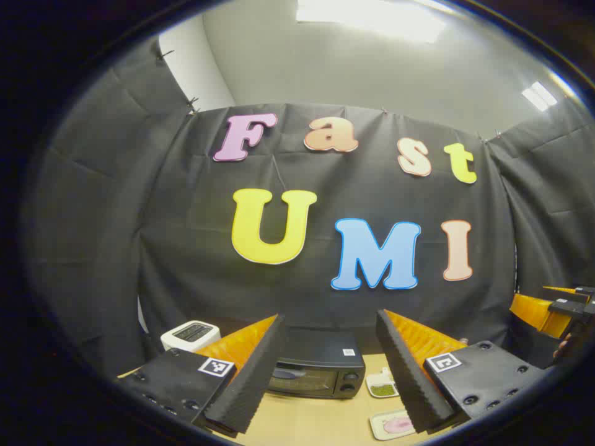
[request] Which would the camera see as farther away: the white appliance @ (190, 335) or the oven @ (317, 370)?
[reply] The white appliance
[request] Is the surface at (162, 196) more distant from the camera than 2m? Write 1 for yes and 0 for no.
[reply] 0
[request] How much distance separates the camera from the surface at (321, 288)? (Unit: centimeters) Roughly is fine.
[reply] Approximately 73cm
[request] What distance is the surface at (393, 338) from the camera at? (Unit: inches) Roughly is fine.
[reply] Approximately 4in
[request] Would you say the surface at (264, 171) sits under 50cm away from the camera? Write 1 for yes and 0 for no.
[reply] 0
